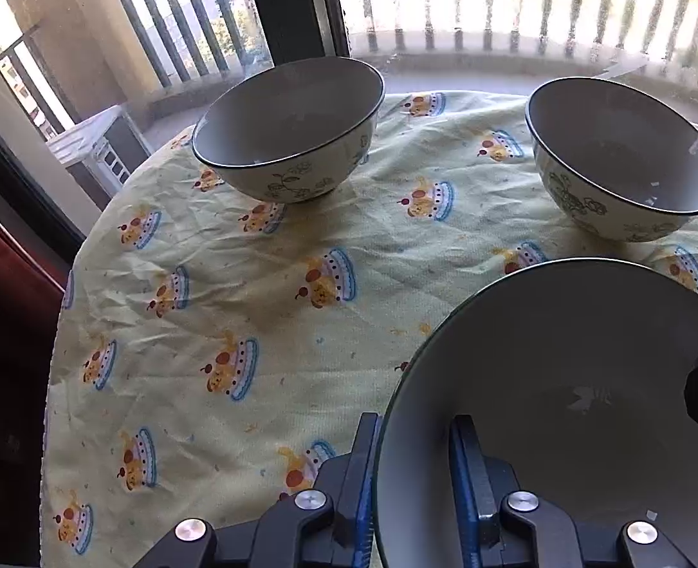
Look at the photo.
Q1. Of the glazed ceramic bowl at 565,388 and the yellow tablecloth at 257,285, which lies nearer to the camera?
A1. glazed ceramic bowl

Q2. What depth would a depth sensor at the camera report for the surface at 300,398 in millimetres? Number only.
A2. 199

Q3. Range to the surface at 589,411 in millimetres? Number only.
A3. 109

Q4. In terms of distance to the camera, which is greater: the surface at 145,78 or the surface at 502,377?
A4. surface at 145,78

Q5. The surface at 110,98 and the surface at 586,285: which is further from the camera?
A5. surface at 110,98

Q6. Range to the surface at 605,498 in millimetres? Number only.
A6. 99

